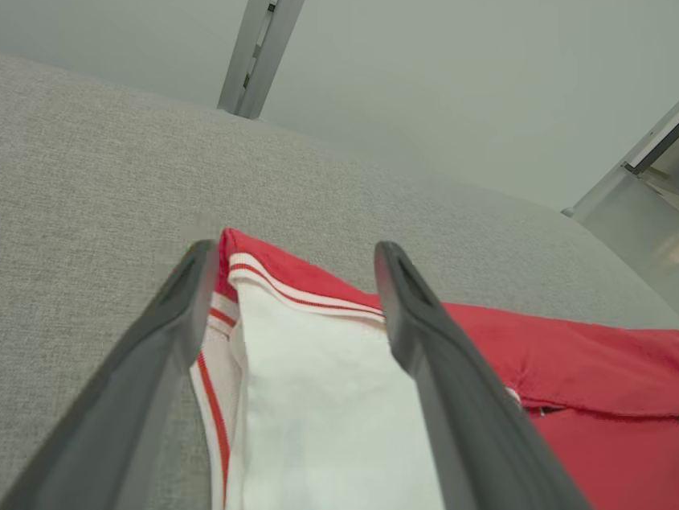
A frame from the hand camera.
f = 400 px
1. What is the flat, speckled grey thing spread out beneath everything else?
A grey work surface
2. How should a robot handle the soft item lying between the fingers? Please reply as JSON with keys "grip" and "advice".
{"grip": "gentle pinch", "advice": "Grasp a raised fold or edge and lift slowly so the fabric doesn't slip or snag."}
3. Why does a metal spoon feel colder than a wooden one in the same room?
Metal conducts heat away from your hand faster than wood does.
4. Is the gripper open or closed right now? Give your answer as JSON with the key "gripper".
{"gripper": "open"}
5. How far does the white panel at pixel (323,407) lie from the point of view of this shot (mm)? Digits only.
193
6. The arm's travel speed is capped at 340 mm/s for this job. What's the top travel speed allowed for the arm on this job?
The arm may travel at up to 340 mm/s.
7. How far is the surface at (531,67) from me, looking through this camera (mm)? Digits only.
794
